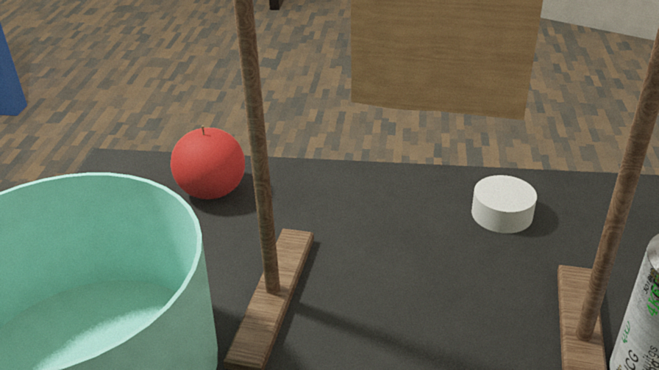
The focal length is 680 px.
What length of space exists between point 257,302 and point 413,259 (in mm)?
149

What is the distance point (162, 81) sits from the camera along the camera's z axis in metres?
2.57

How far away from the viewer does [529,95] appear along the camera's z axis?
241.3 cm

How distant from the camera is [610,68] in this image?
8.401 ft

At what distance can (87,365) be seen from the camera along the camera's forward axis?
0.39 meters

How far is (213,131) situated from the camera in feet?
2.22

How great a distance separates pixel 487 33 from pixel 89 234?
36.4cm

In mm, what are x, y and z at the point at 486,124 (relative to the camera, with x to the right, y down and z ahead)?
(519, -200, 2260)

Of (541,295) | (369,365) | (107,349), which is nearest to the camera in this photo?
(107,349)

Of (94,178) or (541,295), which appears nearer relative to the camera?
(94,178)

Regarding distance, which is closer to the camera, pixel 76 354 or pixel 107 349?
pixel 107 349

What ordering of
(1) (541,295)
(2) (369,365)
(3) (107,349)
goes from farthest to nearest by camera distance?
(1) (541,295) → (2) (369,365) → (3) (107,349)

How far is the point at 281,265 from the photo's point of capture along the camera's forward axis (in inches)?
23.57

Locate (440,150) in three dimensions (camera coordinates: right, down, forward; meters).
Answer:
(0.348, -0.107, 2.139)

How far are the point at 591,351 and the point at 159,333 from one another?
1.039 feet

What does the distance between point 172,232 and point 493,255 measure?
0.28m

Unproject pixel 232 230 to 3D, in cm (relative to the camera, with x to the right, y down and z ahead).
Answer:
(-9.3, 4.4, 65.7)

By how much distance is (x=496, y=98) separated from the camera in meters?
0.41

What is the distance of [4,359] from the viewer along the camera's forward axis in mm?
532

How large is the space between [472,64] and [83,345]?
369 millimetres

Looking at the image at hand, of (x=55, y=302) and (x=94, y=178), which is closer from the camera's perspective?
(x=94, y=178)

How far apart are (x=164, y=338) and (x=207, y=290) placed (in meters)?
0.07

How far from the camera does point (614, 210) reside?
449 mm
